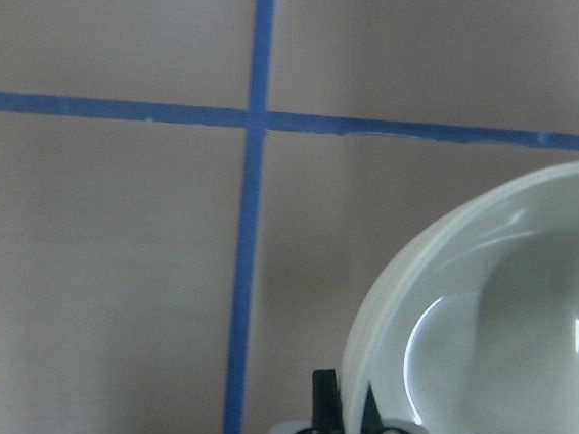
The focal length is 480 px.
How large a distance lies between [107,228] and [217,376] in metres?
0.099

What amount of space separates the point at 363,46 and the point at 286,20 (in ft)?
0.144

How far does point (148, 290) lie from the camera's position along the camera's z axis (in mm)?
257

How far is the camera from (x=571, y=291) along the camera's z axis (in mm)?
187

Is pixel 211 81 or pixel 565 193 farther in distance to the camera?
pixel 211 81

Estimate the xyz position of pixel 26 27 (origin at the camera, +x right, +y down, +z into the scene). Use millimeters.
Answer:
(-132, -96, 247)

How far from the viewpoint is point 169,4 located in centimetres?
25.3

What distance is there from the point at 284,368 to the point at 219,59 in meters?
0.171

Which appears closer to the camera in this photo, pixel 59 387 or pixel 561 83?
pixel 59 387

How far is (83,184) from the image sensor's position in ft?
0.829

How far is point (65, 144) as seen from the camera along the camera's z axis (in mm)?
251

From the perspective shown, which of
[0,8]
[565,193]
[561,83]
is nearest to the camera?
[565,193]

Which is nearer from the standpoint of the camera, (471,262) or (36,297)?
(471,262)

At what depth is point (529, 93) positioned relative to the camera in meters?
0.272

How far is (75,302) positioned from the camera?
25.4 cm

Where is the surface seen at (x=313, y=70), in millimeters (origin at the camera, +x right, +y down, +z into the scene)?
(13, -79, 261)

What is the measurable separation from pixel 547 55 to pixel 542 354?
0.178 meters

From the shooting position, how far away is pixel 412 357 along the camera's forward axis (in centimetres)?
19.1

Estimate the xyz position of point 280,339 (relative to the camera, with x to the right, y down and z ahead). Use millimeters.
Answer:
(-5, 68, 264)

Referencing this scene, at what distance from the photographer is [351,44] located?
263 mm

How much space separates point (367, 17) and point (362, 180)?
0.089 metres

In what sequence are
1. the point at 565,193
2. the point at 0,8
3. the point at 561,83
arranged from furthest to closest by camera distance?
the point at 561,83 > the point at 0,8 > the point at 565,193

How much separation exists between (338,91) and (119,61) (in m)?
0.116
